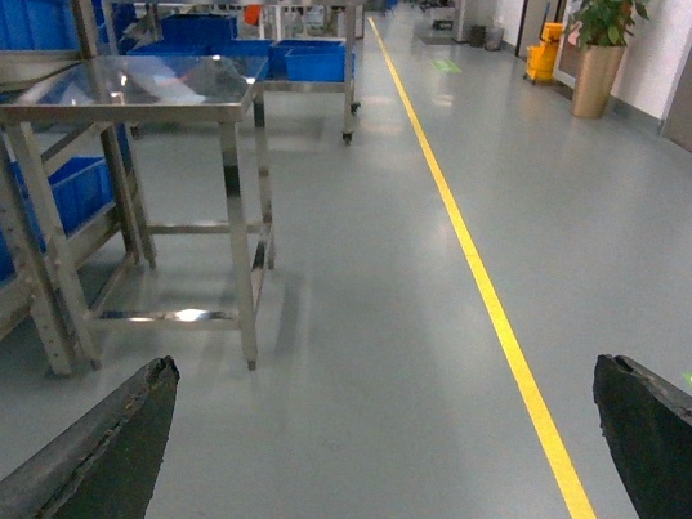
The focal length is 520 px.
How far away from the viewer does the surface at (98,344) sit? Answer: Estimated at 1.51 m.
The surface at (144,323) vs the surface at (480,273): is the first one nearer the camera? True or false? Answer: True
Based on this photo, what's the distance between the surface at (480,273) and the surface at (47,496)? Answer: Looks like 2.04 m.
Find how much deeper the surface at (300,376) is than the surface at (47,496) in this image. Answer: by 1.44 m
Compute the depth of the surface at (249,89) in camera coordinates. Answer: 1.25 m from the camera.
